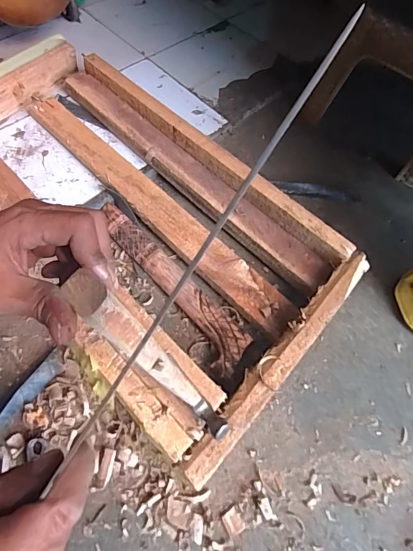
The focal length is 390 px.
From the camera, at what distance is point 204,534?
1.822 ft

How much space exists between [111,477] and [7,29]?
0.923 meters

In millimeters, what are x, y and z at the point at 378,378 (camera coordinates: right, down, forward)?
(234, 122, 663)

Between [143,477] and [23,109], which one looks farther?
[23,109]

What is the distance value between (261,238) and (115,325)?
0.452 metres

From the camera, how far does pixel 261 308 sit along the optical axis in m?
0.638

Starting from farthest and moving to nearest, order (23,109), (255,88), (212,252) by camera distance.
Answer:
1. (255,88)
2. (23,109)
3. (212,252)

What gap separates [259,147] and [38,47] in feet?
1.720

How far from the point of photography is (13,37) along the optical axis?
2.607ft

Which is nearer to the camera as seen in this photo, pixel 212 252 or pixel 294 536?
pixel 294 536

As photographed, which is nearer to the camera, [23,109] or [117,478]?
[117,478]

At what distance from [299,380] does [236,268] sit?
176mm

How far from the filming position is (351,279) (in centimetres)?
62.6

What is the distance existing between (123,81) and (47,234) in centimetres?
60.6

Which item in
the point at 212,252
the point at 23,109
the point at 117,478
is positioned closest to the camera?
the point at 117,478

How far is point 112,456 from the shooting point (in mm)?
560

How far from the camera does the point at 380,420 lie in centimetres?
64.2

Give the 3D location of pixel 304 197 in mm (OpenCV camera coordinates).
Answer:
(182, -168, 778)

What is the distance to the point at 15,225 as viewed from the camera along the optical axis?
234 mm

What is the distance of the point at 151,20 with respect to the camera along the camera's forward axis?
0.890 m

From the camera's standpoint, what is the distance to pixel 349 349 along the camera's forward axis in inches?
26.55

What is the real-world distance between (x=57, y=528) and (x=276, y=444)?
41.5cm

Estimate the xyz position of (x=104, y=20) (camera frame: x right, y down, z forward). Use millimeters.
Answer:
(-267, -676, 863)
